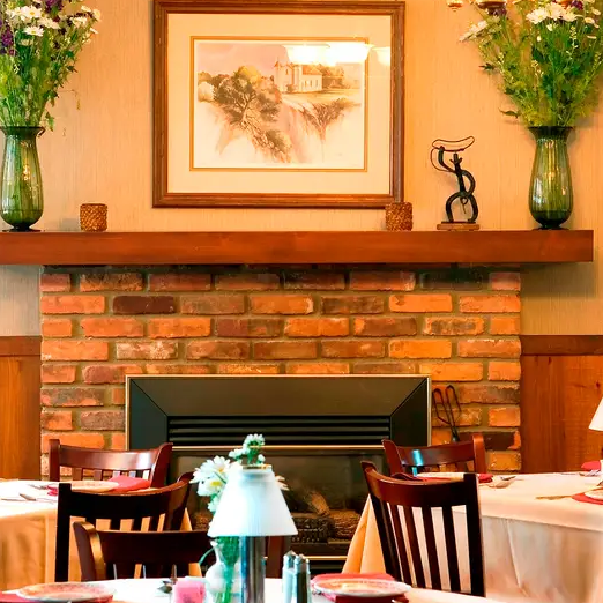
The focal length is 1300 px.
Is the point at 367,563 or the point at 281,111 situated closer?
the point at 367,563

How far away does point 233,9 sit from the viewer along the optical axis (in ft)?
18.8

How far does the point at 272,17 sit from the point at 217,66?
322 mm

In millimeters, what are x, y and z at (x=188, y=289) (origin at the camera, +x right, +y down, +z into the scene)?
(-489, -53, 5650)

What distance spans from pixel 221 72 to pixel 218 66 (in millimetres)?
27

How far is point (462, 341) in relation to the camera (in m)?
5.70

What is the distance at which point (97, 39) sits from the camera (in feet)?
18.8

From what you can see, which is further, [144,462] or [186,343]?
[186,343]

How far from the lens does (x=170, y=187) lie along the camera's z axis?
5.74m

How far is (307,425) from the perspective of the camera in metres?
5.68

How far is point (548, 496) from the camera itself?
4.19 metres

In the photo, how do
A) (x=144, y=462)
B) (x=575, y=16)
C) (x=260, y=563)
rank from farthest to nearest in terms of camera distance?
1. (x=575, y=16)
2. (x=144, y=462)
3. (x=260, y=563)

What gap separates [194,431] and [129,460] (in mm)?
953

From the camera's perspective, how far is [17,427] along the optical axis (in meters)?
5.74

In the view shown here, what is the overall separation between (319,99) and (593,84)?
1.22 metres

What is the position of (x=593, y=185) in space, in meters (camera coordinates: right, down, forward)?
(1.31, -0.52, 5.86)

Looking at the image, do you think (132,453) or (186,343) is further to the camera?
(186,343)

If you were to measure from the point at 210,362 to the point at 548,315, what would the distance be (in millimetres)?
1532

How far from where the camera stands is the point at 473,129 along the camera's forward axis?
5.83 meters

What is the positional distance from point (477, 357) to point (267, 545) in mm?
2566

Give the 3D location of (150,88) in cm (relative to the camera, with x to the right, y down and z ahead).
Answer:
(-67, -94, 574)

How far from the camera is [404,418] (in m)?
5.65

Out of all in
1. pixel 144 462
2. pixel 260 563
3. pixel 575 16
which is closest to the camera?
pixel 260 563
